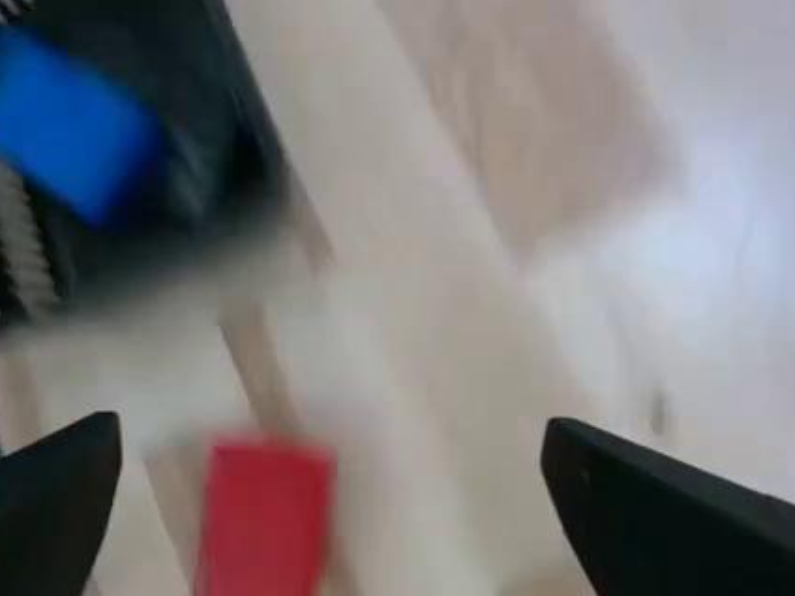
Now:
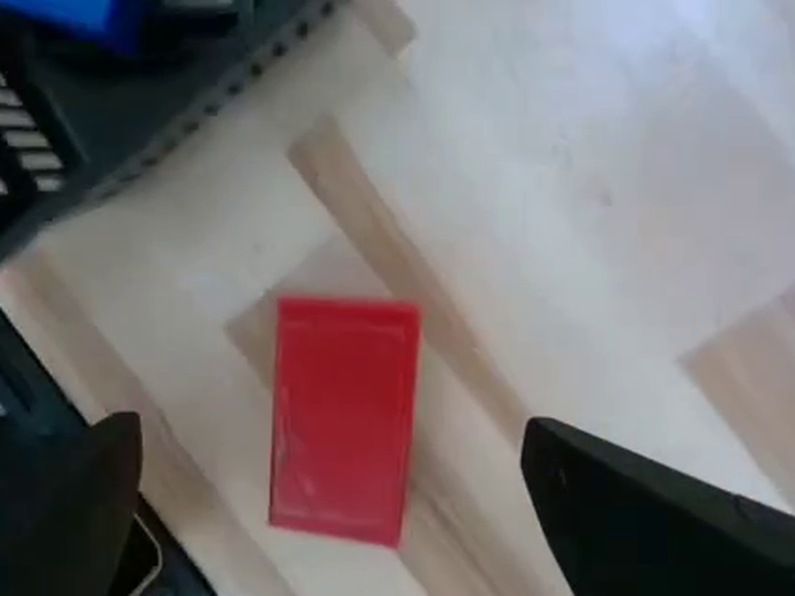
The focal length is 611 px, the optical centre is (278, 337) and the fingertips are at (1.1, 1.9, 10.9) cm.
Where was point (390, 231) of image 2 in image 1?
[284, 407]
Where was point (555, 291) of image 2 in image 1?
[406, 495]
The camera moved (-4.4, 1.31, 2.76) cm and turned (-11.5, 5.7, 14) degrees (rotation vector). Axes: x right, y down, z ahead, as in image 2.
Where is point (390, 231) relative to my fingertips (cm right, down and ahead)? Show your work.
Match in image 1: (284, 407)
Lens distortion: small
Without the rotation = (284, 407) rotated by (11.5, -5.7, -14) degrees = (225, 289)
Shift in x = 225 − 390 = -165 px
Pixels from centre = 225 − 278 = -53 px
Depth = (focal length × move right − pixels from centre × move ahead) ÷ shift = (611 × (-4.4) − (-53) × 2.76) ÷ (-165) = (-2688.4 − (-146.28)) ÷ (-165) = -2542.12 ÷ (-165) = 15.4 cm
Right of the camera = (x − centre x) × depth ÷ focal length = (390 − 278) × 15.4 ÷ 611 = 2.8 cm
Down from the camera = (y − centre y) × depth ÷ focal length = (231 − 337) × 15.4 ÷ 611 = -2.7 cm
Offset = (right, down, depth) − fingertips = (2.8, -2.7, 15.4) − (1.1, 1.9, 10.9) = (1.7, -4.6, 4.5) cm
Between the fingers? no
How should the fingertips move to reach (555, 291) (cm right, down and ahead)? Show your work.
Match in image 1: (406, 495)
Lens distortion: small
Without the rotation = (406, 495) rotated by (11.5, -5.7, -14) degrees = (360, 342)
Shift in x = 360 − 555 = -195 px
Pixels from centre = 360 − 278 = 82 px
Depth = (focal length × move right − pixels from centre × move ahead) ÷ shift = (611 × (-4.4) − 82 × 2.76) ÷ (-195) = (-2688.4 − 226.32) ÷ (-195) = -2914.72 ÷ (-195) = 14.9 cm
Right of the camera = (x − centre x) × depth ÷ focal length = (555 − 278) × 14.9 ÷ 611 = 6.8 cm
Down from the camera = (y − centre y) × depth ÷ focal length = (291 − 337) × 14.9 ÷ 611 = -1.1 cm
Offset = (right, down, depth) − fingertips = (6.8, -1.1, 14.9) − (1.1, 1.9, 10.9) = (5.7, -3.0, 4.0) cm
Between the fingers? no
